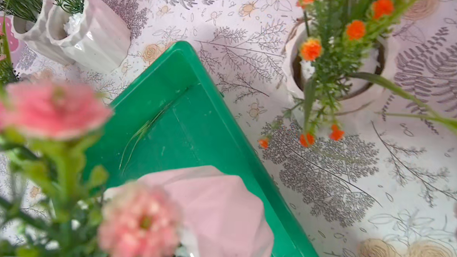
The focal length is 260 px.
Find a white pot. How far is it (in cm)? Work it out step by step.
Position in the image: (96, 42)
Edge pixels: (69, 56), (110, 8)
Size in the image = sqrt((110 - 69)^2 + (56 - 8)^2) = 63 px
Physical size ≈ 8.8 cm
Depth = focal length * physical size / size in the image = 260 * 8.8 / 63 = 36.3 cm
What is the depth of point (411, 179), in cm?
23.7
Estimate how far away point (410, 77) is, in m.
0.253
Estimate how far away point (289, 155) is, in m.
0.284
